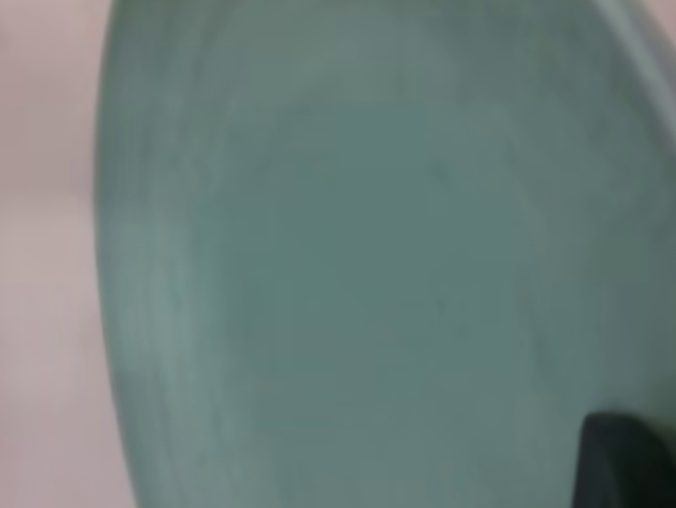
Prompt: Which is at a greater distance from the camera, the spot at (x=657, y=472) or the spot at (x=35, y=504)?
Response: the spot at (x=35, y=504)

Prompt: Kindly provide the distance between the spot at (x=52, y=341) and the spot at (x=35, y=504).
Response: 6.2 centimeters

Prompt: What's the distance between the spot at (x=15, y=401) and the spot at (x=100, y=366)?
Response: 3.5 centimeters

